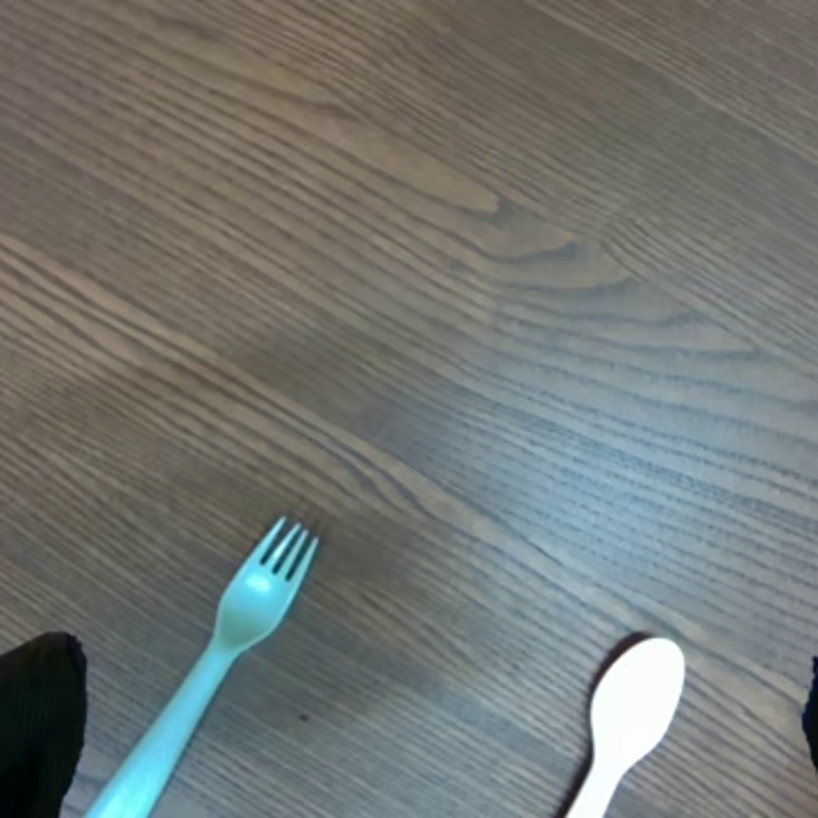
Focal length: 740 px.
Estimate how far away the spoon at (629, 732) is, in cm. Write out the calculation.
Physical span ≈ 2.9 cm
Opposite edges: (592, 720), (659, 742)
Span in the image = sqrt((659 - 592)^2 + (742 - 720)^2) = 71 px
Depth = focal length * physical span / span in the image = 740 * 2.9 / 71 = 30.2 cm
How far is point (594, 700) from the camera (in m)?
0.303
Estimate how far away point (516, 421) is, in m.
0.317
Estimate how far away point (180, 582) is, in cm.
30.3
